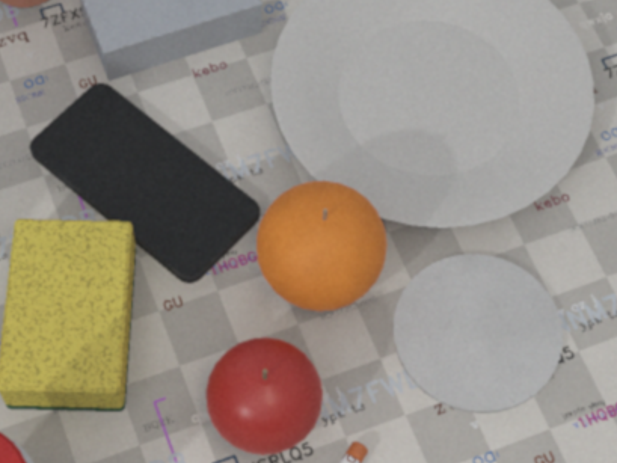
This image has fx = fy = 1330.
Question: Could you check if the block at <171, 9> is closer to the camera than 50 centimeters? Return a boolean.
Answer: false

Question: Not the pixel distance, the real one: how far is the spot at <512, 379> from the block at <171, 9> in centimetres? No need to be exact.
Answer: Taking depth into account, the spot at <512, 379> and the block at <171, 9> are 31 centimeters apart.

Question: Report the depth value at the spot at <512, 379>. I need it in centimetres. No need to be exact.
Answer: Along the camera's viewing axis, the spot at <512, 379> is 78 centimeters out.

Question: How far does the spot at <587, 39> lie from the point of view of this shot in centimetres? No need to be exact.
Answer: The spot at <587, 39> lies at roughly 89 centimeters from the camera.

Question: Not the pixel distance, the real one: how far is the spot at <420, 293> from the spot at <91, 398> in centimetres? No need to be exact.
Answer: The real-world distance between the spot at <420, 293> and the spot at <91, 398> is approximately 21 centimeters.

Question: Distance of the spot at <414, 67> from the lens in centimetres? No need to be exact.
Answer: The spot at <414, 67> has a depth from the camera of 87 centimeters.

